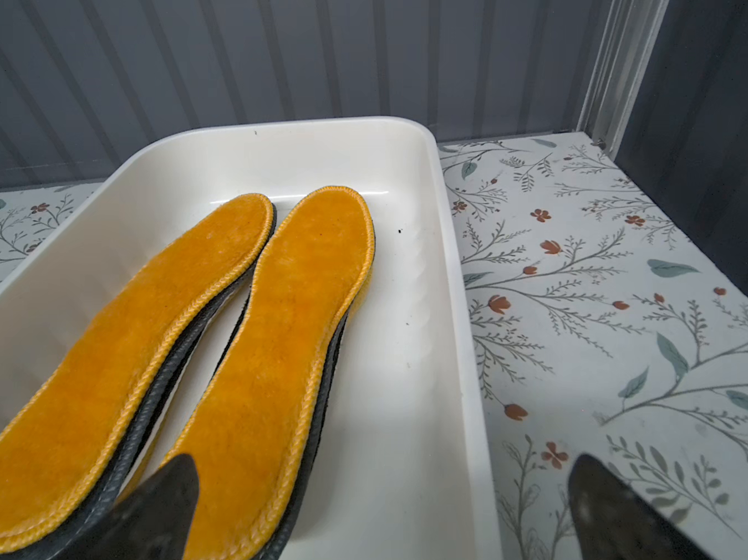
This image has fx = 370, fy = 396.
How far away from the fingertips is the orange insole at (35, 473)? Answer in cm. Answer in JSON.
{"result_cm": 17.4}
